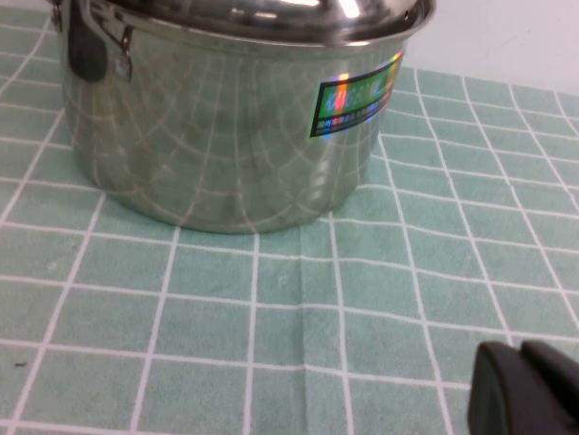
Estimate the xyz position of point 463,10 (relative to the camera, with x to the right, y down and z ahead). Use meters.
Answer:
(0.154, -0.183, 0.523)

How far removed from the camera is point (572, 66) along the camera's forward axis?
1.832 feet

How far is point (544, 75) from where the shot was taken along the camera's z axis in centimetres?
56.3

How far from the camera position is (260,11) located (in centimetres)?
26.2

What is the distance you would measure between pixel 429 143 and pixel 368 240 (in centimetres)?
14.0

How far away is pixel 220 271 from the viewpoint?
314 mm

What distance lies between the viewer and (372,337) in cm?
30.0

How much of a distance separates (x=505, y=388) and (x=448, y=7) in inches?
19.18

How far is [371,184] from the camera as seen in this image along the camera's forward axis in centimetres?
40.3

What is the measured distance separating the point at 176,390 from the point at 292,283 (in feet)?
0.297

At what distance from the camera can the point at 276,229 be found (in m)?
0.346

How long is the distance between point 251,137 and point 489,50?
34.2 cm

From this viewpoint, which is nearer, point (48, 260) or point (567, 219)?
point (48, 260)

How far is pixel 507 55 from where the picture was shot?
550 millimetres

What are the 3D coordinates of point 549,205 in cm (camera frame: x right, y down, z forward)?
(18.8, -0.9, 42.4)

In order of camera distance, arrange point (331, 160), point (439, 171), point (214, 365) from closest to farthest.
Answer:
point (214, 365) < point (331, 160) < point (439, 171)

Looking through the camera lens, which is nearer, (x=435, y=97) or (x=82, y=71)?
(x=82, y=71)

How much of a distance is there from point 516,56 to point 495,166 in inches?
6.23

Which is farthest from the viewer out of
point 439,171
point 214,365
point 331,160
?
point 439,171

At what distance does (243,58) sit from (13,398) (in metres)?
0.175

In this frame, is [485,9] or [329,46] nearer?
[329,46]

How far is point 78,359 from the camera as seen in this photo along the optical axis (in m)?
0.258

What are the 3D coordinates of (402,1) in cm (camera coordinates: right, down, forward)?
(6.0, -11.4, 31.1)
